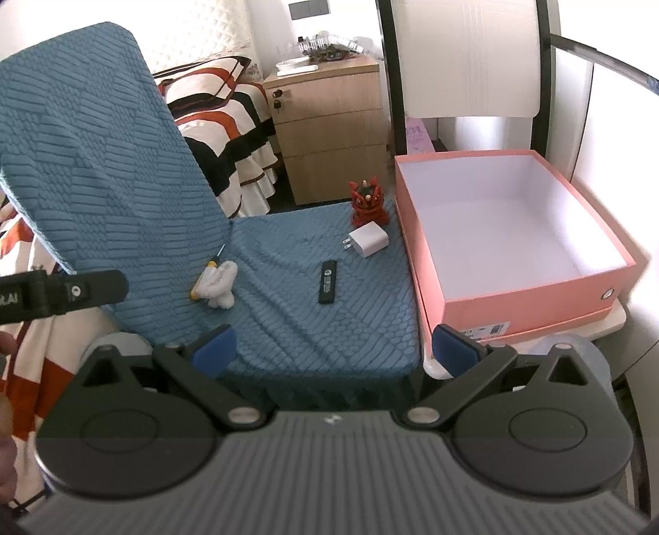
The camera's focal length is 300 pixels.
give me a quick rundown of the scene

A gripper faces a seat covered in blue textured fabric, with a few small items on it, including a white plug adapter, a black stick-like item and a red figurine-like object. An open pink box with a white interior sits to the right. Behind are a wooden drawer cabinet and striped bedding.

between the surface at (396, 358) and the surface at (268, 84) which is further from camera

surface at (268, 84)

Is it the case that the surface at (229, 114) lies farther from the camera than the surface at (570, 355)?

yes

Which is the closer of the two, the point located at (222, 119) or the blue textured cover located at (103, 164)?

blue textured cover

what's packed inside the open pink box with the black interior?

The pink box's interior is white, not black, and no contents are visible in it.

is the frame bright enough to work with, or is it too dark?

It's bright enough, with some of the white surfaces close to washed out.

